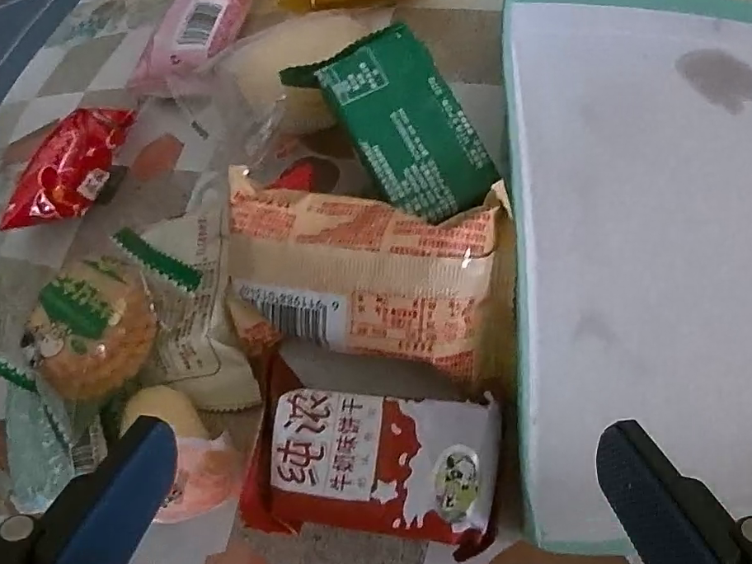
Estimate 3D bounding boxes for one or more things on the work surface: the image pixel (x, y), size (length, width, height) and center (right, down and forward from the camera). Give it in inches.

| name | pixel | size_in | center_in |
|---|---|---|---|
| beige snack package | [339, 274] | [3.6, 1.9, 1.7] | [-0.1, 0.0, 6.2] |

